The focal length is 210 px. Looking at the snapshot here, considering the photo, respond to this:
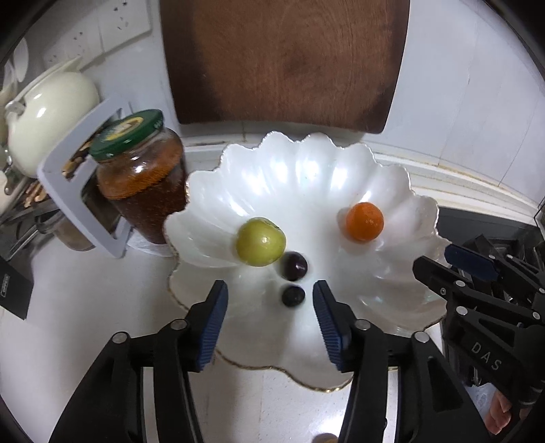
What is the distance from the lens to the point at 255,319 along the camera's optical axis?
0.173 m

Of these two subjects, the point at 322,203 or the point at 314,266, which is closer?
the point at 314,266

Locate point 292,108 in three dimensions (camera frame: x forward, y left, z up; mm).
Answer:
(210, -25, 142)

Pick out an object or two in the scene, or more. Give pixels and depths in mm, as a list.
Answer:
- scalloped white bowl [307,177]: 273 mm
- green fruit [261,242]: 183 mm

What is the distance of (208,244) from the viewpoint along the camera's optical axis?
0.668 feet

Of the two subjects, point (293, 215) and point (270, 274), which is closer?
point (270, 274)

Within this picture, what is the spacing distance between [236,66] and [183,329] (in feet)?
0.780

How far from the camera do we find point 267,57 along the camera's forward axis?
162 millimetres

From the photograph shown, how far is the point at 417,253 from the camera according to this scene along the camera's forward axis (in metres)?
0.189

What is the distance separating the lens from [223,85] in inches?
7.47

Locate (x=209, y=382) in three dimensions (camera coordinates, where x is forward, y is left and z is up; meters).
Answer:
(0.152, 0.056, -0.140)

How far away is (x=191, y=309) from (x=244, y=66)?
0.748ft

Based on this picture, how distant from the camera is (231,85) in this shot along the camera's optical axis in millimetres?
190

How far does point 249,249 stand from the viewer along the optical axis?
7.28 inches

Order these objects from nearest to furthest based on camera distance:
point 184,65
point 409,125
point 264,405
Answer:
point 264,405 → point 184,65 → point 409,125

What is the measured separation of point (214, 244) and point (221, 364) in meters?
0.120

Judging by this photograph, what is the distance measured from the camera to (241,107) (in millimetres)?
214

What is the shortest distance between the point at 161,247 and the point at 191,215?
0.257 feet
